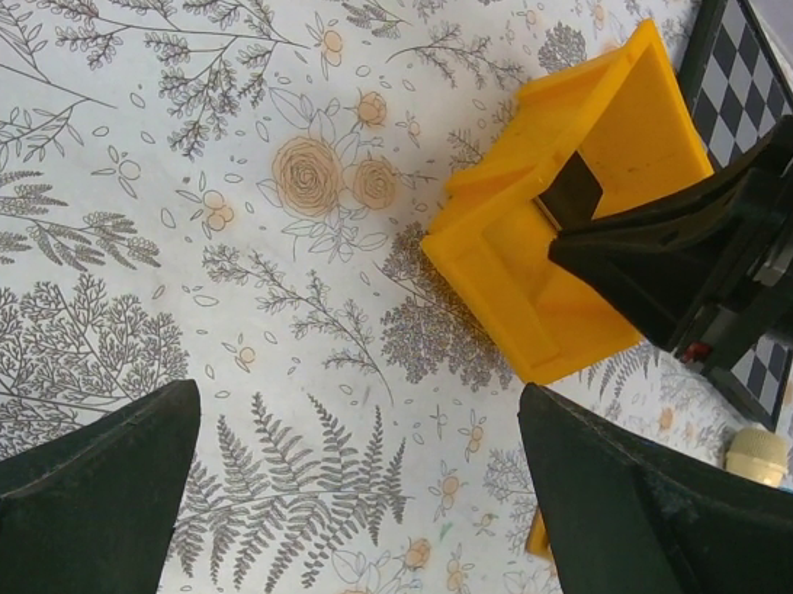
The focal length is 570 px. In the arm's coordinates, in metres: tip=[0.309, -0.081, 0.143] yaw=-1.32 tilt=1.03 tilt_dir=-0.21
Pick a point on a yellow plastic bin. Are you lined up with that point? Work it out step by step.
Yellow plastic bin: pixel (552, 321)
Going straight down, the gripper lands at: (190, 367)
Gap right in the picture: about 0.214 m
Gap up in the picture: about 0.022 m
Picture right, in the arm's axes = (cos(yaw), sin(yaw)) = (cos(-1.32), sin(-1.32)) = (0.248, -0.969)
Picture up, in the arm's axes = (-sin(yaw), cos(yaw)) = (0.969, 0.248)
Move = gap right * picture right + gap up * picture up = 0.214 * (0.248, -0.969) + 0.022 * (0.969, 0.248) = (0.074, -0.202) m
New position = tip + move = (0.309, -0.081) + (0.074, -0.202) = (0.383, -0.283) m
Distance to move = sqrt(0.074^2 + (-0.202)^2) = 0.215 m
Lined up (within 0.02 m)? 0.215 >= 0.02, so no
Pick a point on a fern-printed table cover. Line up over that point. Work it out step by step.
Fern-printed table cover: pixel (180, 173)
Going straight down, the gripper lands at: (190, 367)
Gap right in the picture: about -0.005 m
Gap up in the picture: about 0.084 m
Picture right, in the arm's axes = (cos(yaw), sin(yaw)) = (cos(-1.32), sin(-1.32)) = (0.248, -0.969)
Picture up, in the arm's axes = (-sin(yaw), cos(yaw)) = (0.969, 0.248)
Move = gap right * picture right + gap up * picture up = -0.005 * (0.248, -0.969) + 0.084 * (0.969, 0.248) = (0.080, 0.026) m
New position = tip + move = (0.309, -0.081) + (0.080, 0.026) = (0.389, -0.055) m
Distance to move = sqrt(0.080^2 + 0.026^2) = 0.084 m
Lined up before moving (within 0.02 m)? 0.084 >= 0.02, so no
